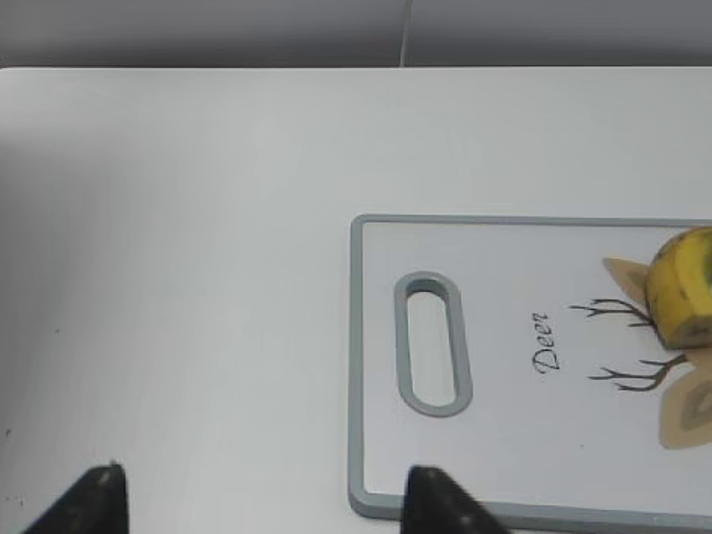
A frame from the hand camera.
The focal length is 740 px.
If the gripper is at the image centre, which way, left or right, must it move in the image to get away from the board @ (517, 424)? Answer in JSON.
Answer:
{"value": "left"}
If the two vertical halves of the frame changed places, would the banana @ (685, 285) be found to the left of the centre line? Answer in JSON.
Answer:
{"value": "yes"}
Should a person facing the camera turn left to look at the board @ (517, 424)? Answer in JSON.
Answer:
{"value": "yes"}
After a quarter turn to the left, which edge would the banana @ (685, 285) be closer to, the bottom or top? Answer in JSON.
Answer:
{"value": "top"}
